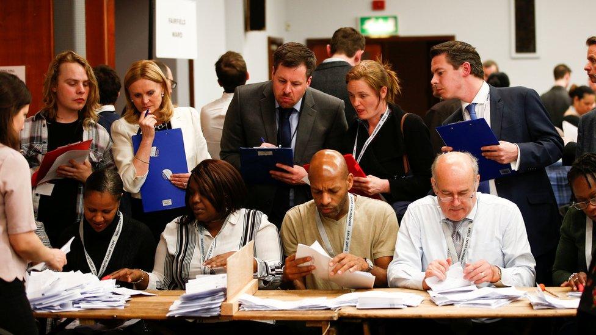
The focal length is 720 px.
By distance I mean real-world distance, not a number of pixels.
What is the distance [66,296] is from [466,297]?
167 cm

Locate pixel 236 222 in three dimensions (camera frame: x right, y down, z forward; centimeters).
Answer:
(-31, 27, 354)

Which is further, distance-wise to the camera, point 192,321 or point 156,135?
point 156,135

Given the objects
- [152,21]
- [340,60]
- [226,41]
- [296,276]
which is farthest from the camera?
[226,41]

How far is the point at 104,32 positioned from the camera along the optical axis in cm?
573

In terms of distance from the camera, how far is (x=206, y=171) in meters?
3.53

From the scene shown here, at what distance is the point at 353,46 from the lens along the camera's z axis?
4.95 m

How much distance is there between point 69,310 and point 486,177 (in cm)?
214

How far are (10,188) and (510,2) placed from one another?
34.1ft

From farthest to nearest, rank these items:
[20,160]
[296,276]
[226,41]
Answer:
[226,41]
[296,276]
[20,160]

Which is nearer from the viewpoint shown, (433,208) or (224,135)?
(433,208)

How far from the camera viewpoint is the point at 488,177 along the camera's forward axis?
3.71m

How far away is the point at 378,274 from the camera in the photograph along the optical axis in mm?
3395

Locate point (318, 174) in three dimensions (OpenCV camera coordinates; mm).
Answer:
(96, 34, 3361)

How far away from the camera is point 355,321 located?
9.59ft

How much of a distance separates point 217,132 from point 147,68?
1.01m

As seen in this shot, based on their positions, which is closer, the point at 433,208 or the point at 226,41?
the point at 433,208

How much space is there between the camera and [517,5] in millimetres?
11531

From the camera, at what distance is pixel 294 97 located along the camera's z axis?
157 inches

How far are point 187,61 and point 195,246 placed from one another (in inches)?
166

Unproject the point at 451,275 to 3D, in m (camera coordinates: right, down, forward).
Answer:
(0.66, 0.46, 3.06)

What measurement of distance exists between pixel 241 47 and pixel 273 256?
5892 mm

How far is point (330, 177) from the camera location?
335 cm
